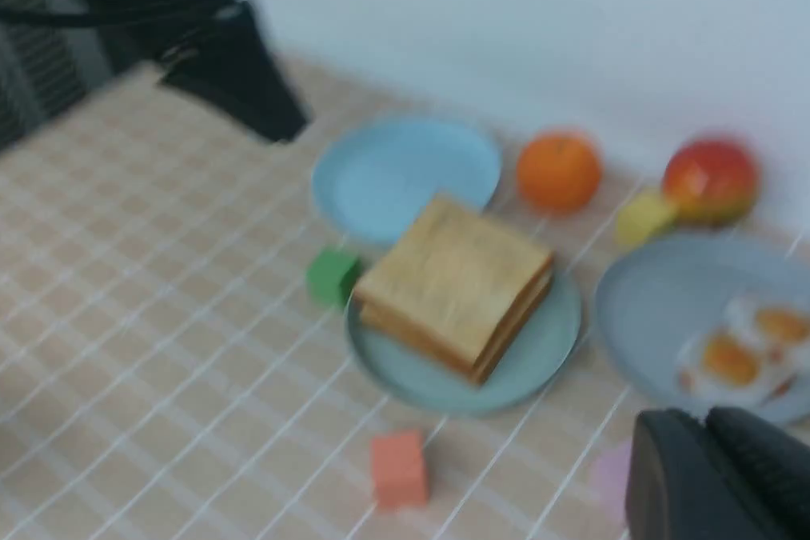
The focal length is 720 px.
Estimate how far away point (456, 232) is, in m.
0.587
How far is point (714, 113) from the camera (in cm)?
64.1
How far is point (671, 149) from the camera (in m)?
0.688
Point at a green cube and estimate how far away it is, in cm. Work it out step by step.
Location: (336, 266)
Edges: (319, 301), (344, 251)
Span in pixels = √((344 − 319)² + (301 − 251)²) = 56 px
Physical span ≈ 4.8 cm
Distance = focal length × physical span ÷ span in pixels = 720 × 4.8 ÷ 56 = 61.7 cm
